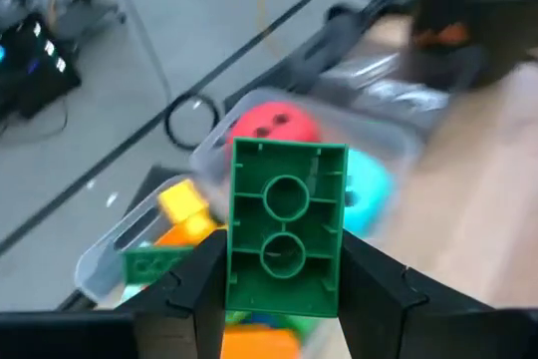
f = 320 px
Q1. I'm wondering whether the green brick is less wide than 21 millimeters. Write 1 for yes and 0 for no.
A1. 0

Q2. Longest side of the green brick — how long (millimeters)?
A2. 49 millimeters, roughly.

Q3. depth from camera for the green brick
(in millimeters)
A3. That's 93 millimeters.

